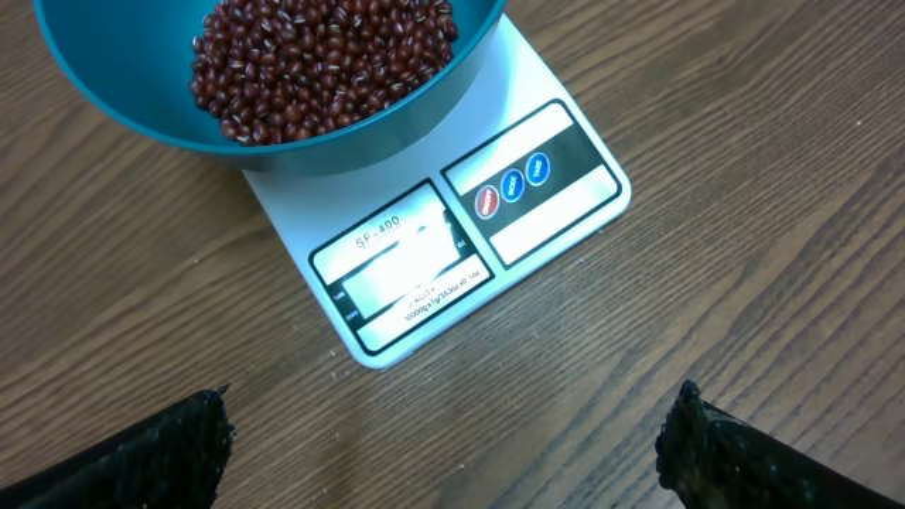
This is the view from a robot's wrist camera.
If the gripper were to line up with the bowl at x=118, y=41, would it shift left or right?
left
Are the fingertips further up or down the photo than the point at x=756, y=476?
Up.
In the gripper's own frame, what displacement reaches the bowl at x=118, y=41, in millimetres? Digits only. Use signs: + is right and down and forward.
-129, -69, 122
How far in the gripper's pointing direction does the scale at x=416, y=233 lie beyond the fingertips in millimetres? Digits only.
124
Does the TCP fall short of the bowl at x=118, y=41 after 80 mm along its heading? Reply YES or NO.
YES.
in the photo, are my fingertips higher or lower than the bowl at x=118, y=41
Lower.
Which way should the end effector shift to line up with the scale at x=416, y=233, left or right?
left
